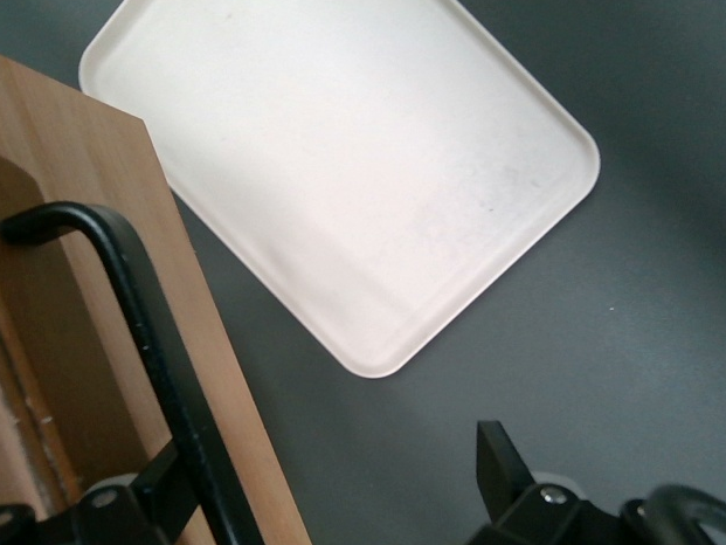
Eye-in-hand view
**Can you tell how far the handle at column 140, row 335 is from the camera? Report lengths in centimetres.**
11.7 centimetres

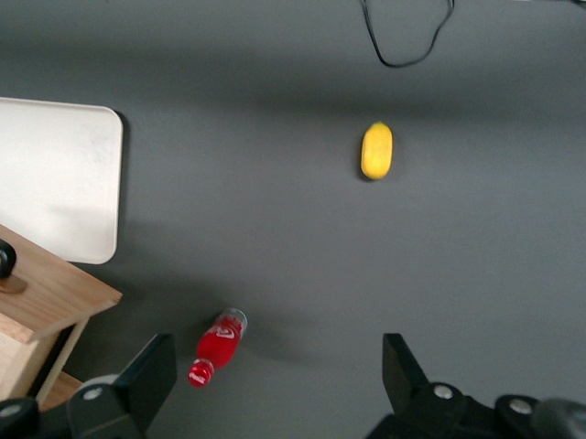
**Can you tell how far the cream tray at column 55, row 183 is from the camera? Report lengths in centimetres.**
61.0 centimetres

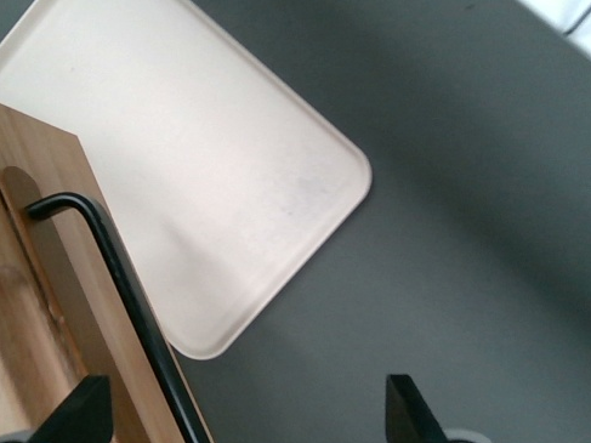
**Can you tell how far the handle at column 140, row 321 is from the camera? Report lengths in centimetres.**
18.8 centimetres

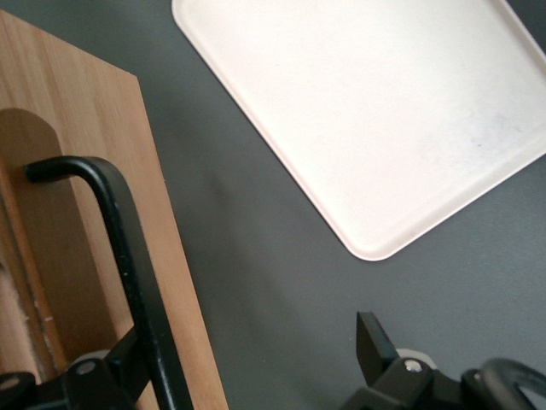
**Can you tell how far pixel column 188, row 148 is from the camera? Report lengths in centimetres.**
39.8 centimetres

